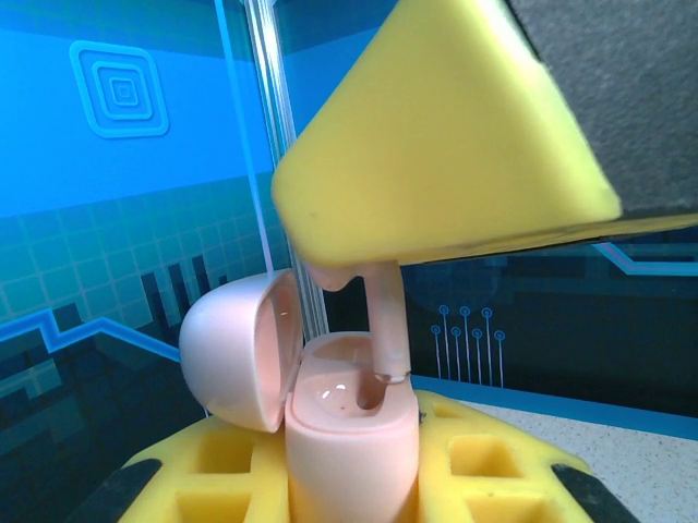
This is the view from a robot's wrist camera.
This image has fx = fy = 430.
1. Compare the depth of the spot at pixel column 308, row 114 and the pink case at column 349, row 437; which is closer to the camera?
pink case at column 349, row 437
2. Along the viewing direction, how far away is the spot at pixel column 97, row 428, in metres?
0.521
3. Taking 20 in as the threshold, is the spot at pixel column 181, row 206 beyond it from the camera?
yep
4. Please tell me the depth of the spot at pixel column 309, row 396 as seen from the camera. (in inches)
2.5
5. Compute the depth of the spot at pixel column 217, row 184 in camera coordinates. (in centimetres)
68.3
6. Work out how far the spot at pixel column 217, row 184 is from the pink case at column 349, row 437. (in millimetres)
679
